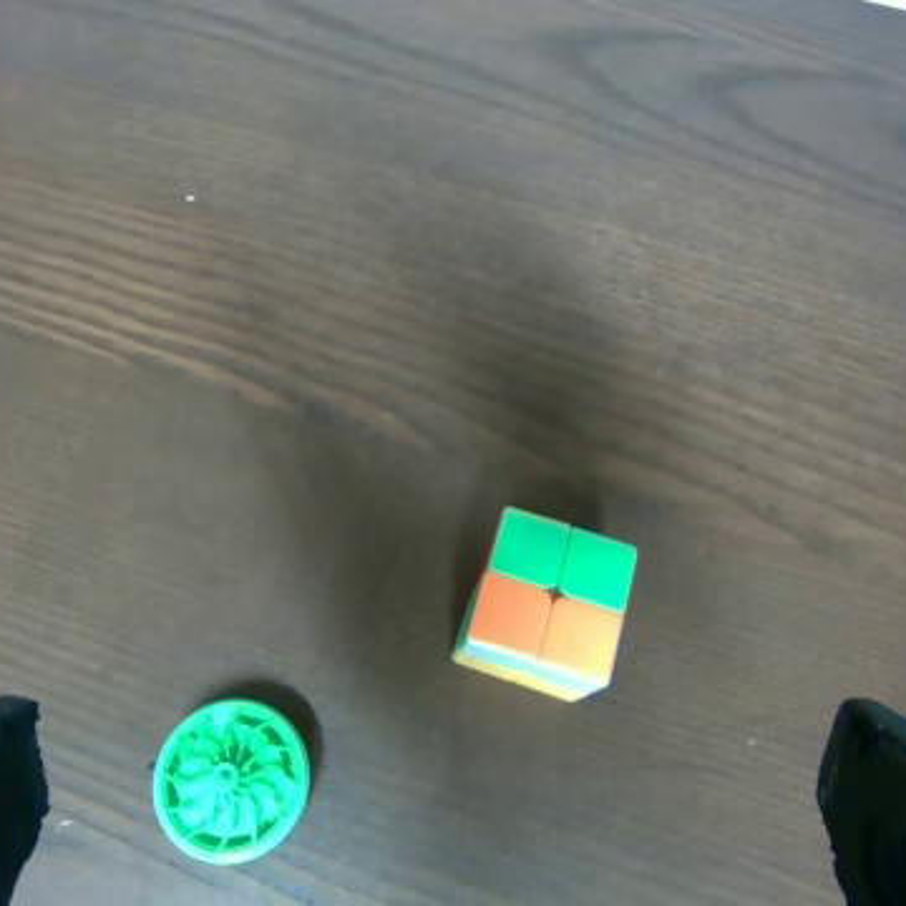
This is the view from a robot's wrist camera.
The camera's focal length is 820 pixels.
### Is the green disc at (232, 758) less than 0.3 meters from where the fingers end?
yes

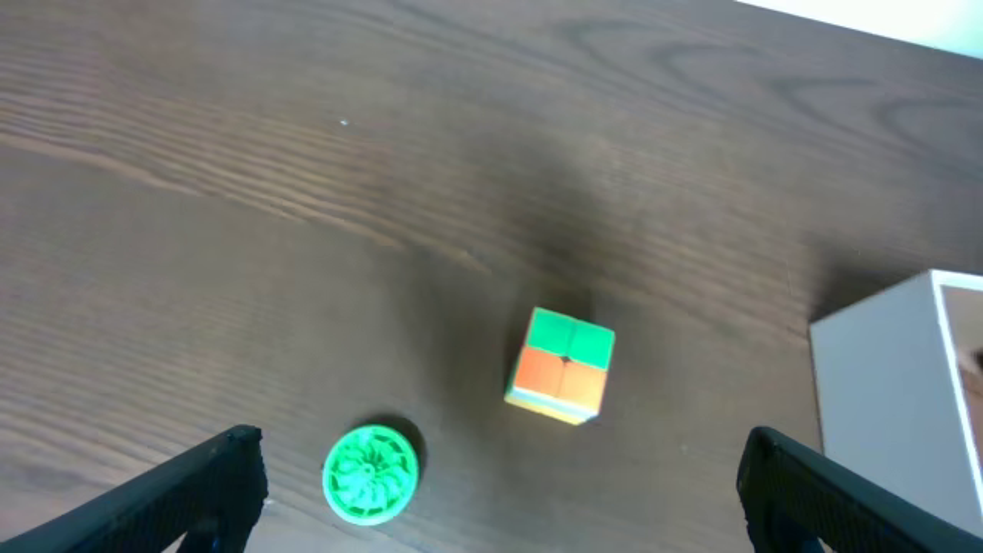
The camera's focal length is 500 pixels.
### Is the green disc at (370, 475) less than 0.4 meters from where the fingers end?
yes

